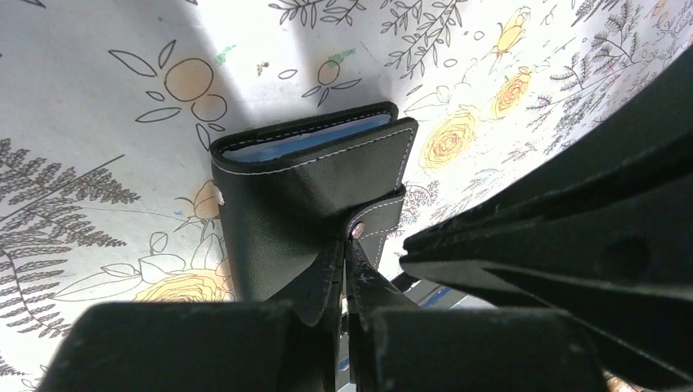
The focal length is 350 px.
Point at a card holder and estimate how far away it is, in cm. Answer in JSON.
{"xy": [309, 171], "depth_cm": 11.5}
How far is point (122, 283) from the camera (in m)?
0.125
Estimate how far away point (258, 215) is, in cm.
11.8
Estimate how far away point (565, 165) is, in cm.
8.0
